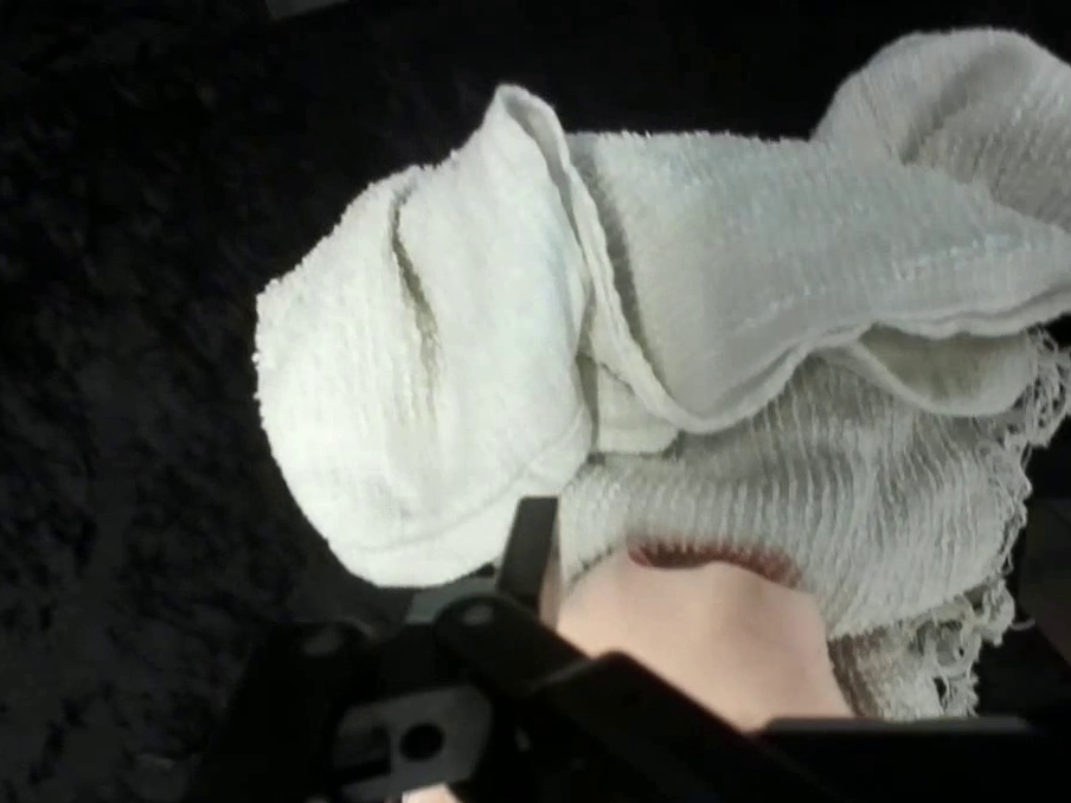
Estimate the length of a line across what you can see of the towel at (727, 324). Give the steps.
Actual span ≈ 19.3 cm
Opposite edges: (491, 103), (1003, 582)
Span in the image = sqrt((1003 - 491)^2 + (582 - 103)^2) = 701 px
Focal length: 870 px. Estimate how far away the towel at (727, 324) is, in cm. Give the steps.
Distance from the camera = focal length * actual span / span in the image = 870 * 19.3 / 701 = 24.0 cm
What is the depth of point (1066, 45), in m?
0.255
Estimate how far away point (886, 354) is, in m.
0.229
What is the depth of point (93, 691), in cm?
31.6
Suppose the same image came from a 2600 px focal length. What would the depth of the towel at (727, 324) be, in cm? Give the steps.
Distance from the camera = focal length * actual span / span in the image = 2600 * 19.3 / 701 = 71.6 cm
